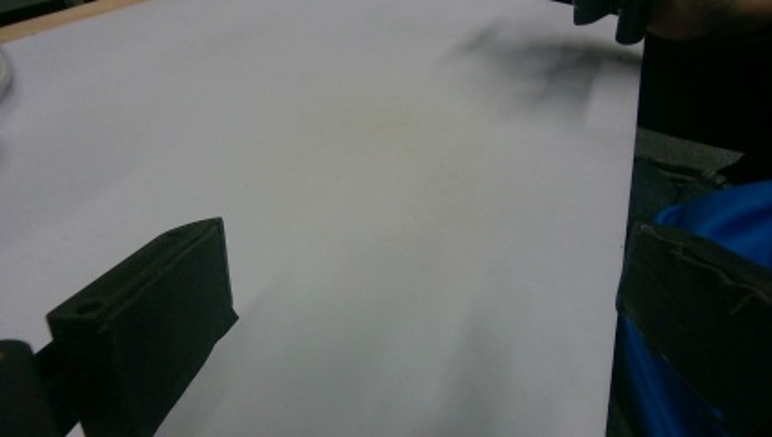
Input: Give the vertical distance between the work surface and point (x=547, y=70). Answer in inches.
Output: It's 0.0in up.
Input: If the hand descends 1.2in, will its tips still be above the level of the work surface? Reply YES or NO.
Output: YES
